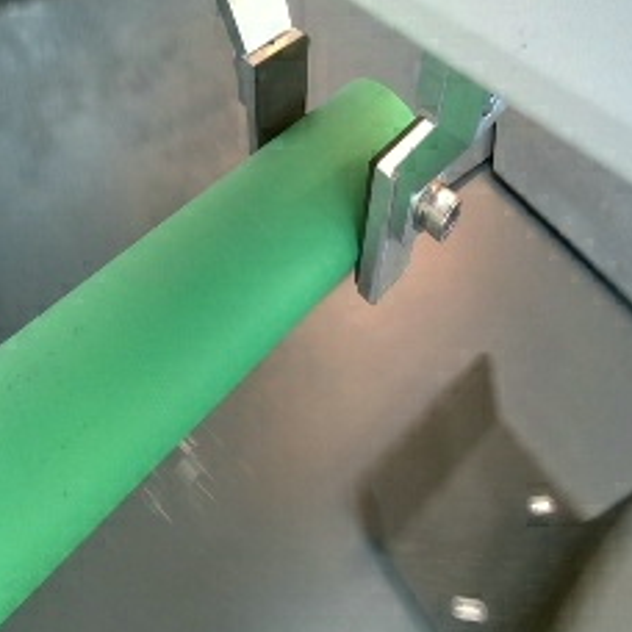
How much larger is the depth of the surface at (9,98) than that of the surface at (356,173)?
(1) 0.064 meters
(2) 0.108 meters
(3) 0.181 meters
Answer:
(2)
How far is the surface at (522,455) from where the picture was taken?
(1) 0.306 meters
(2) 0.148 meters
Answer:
(1)
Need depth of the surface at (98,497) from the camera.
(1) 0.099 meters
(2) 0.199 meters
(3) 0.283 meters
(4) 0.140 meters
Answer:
(1)
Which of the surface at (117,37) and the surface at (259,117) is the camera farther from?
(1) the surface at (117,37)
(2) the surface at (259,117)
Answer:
(1)
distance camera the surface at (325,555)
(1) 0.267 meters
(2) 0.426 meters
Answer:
(1)
